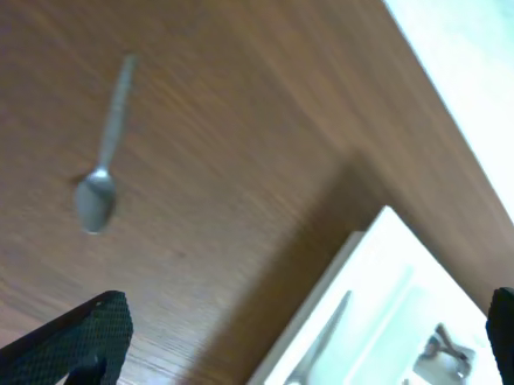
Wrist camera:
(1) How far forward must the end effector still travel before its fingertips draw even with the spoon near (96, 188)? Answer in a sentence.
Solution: The forward distance from the fingertips along the approach axis to the spoon near (96, 188) is 0.171 metres.
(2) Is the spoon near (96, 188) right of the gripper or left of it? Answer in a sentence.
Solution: To line up with the spoon near (96, 188), the gripper must shift left.
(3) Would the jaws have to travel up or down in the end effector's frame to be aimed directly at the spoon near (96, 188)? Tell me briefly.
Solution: You'd move down.
